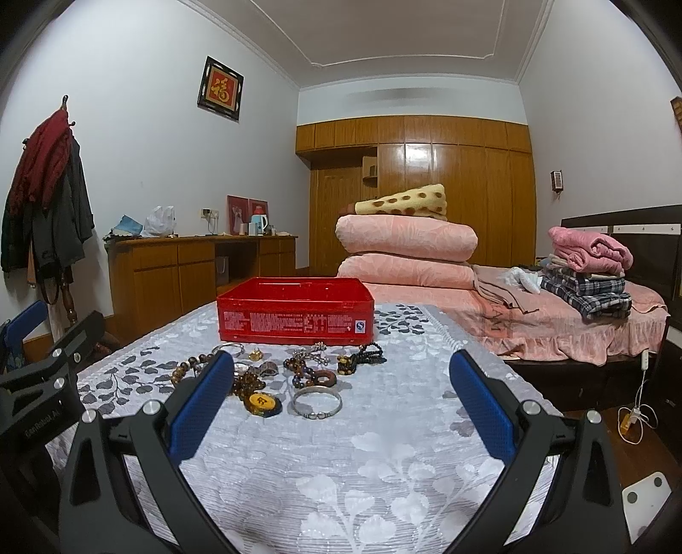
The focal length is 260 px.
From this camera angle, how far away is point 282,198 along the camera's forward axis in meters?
3.591

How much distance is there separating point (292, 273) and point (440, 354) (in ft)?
9.508

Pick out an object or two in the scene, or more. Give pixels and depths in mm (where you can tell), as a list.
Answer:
- silver bangle (316, 403)
- grey leaf-patterned cloth (384, 448): 174 mm
- dark bead string (369, 354)
- yellow pendant (261, 403): 221 mm
- red tin box (294, 309): 373 mm
- bed (554, 315): 741 mm

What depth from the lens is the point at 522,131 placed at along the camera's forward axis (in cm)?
265.2

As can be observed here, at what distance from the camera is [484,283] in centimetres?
102.8

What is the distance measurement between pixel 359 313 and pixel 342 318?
25 mm

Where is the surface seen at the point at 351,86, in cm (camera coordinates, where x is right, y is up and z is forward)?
(15.2, 310.3, 336.7)

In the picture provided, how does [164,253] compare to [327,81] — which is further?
[327,81]

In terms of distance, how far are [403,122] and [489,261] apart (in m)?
2.291

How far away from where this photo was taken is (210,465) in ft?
0.449

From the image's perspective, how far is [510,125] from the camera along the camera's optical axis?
2.706m

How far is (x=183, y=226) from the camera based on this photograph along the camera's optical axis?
202.7 centimetres

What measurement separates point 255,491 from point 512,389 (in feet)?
0.903

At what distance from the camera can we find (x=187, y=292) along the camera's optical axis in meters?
1.663

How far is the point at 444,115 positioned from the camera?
3.006 m

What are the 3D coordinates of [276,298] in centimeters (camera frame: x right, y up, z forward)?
(-15.2, -4.4, 59.4)

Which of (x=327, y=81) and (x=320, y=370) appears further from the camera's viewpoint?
(x=327, y=81)
